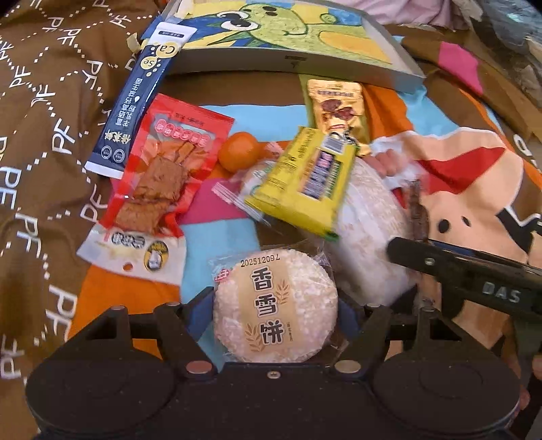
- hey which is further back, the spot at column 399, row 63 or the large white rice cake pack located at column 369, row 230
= spot at column 399, row 63
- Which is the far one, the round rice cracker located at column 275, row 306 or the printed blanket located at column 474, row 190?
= printed blanket
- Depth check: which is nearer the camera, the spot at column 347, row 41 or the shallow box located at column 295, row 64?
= shallow box located at column 295, row 64
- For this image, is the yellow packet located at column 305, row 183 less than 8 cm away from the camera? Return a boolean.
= false
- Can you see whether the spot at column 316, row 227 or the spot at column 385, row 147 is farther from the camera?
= spot at column 385, row 147
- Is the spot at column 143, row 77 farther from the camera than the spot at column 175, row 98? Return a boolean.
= false
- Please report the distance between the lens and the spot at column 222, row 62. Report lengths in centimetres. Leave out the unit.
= 22.1
